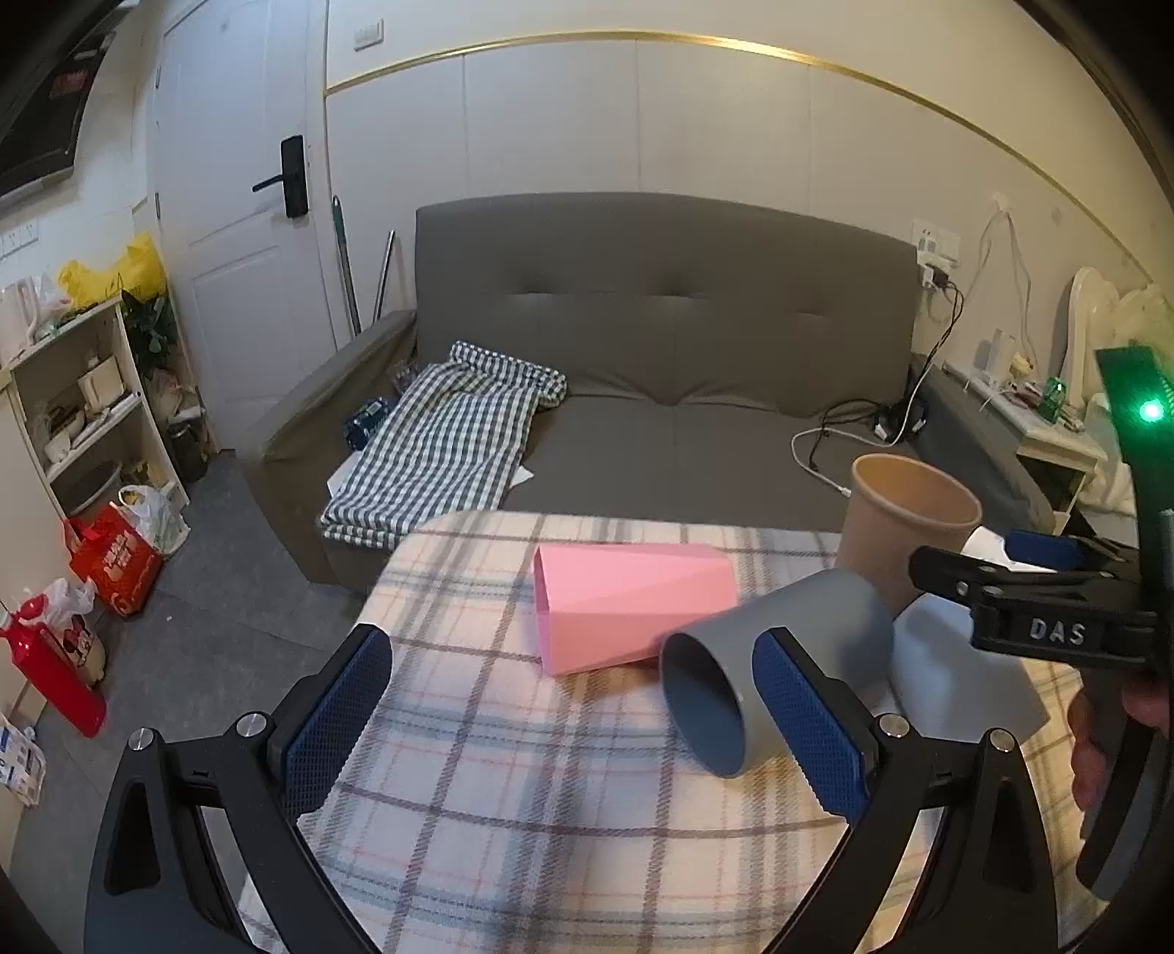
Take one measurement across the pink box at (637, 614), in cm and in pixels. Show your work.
True size ~ 5.5 cm
Edge pixels: (633, 544), (640, 659)
Size in the image = sqrt((640 - 633)**2 + (659 - 544)**2) = 115 px
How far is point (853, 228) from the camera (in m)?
0.701
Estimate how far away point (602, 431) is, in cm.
83.4
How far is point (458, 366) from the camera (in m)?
0.886
